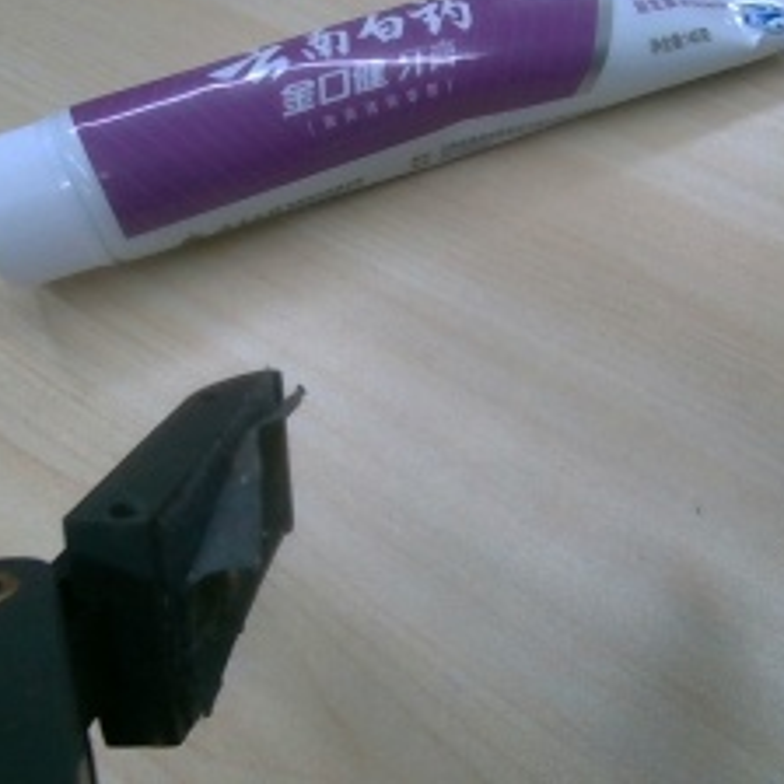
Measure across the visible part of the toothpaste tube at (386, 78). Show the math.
Real size ≈ 3.2 cm
Opposite edges: (367, 17), (415, 171)
Size in pixels = sqrt((415 - 367)^2 + (171 - 17)^2) = 161 px
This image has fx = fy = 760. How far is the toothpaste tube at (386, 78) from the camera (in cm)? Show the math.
Depth = focal length * real size / size in pixels = 760 * 3.2 / 161 = 15.1 cm
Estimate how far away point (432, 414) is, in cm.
14.5
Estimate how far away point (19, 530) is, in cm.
13.3
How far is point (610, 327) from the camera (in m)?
0.155
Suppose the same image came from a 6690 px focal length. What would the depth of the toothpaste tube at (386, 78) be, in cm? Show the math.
Depth = focal length * real size / size in pixels = 6690 * 3.2 / 161 = 133.0 cm
